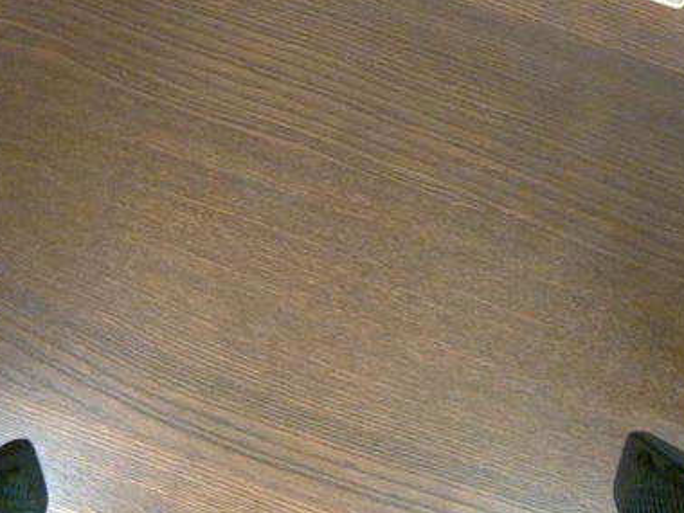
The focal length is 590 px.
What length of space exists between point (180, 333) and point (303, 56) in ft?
0.53

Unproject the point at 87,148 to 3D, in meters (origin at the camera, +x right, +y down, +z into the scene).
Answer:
(-0.139, -0.059, 0.316)

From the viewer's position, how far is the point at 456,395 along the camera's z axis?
12.06 inches

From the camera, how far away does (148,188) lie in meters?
0.31

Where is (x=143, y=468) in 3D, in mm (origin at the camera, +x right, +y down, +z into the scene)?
(-106, 113, 308)

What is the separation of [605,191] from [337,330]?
6.26 inches

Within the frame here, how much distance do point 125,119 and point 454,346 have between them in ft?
0.70

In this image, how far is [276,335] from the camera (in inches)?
12.18

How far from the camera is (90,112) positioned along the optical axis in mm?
317

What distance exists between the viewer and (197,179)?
0.31 m

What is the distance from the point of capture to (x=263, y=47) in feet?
1.04

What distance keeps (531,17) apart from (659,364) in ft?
0.64

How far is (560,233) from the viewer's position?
0.31m

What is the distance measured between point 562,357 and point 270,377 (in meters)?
0.15

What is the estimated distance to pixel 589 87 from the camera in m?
0.31

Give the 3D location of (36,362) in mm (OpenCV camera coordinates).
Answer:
(-165, 57, 311)

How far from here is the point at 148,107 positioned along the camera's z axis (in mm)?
316

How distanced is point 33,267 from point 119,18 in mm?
144
